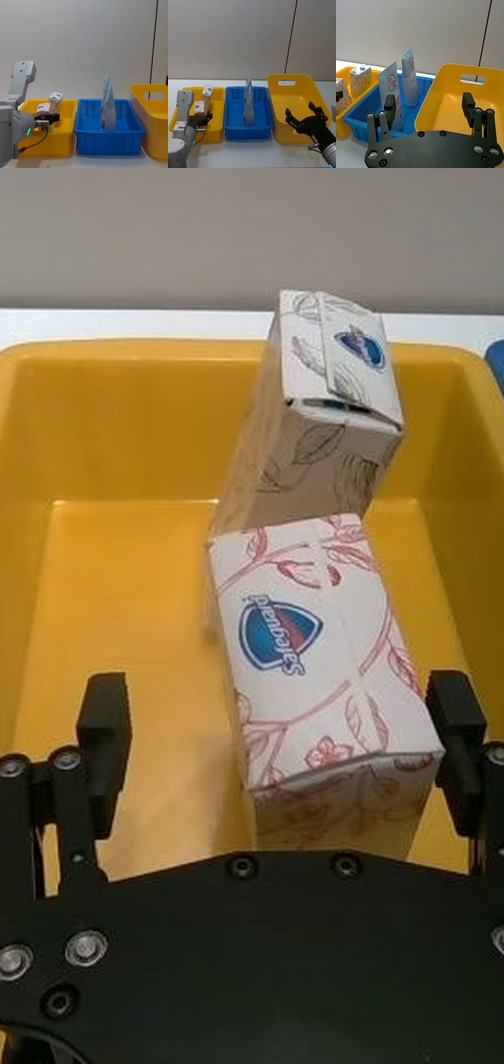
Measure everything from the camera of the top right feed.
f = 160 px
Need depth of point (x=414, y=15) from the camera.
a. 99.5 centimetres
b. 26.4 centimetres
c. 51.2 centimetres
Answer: c
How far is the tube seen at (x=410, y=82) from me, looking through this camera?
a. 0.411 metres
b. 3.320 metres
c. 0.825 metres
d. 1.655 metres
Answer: a
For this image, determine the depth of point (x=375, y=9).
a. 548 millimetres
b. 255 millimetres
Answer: a
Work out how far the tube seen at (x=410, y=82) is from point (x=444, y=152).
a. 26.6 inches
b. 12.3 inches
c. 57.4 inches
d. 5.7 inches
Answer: b
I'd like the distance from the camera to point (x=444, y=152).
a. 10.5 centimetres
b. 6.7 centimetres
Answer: a
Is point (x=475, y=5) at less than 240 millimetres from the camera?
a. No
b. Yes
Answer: a
